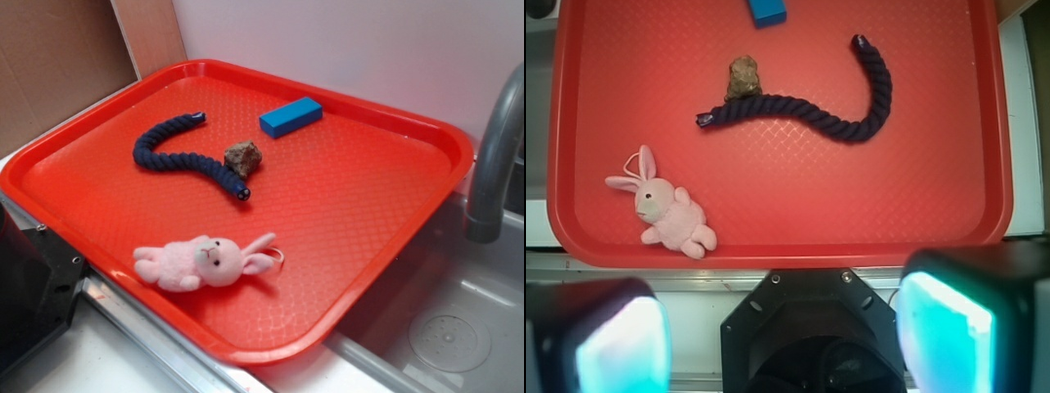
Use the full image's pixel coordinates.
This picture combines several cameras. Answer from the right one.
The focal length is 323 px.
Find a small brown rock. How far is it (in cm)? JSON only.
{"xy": [744, 76], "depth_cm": 26.9}
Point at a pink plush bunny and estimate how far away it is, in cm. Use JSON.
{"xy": [664, 211], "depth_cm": 25.8}
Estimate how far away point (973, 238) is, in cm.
27.6
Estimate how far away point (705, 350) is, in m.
0.275
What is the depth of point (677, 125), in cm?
28.3
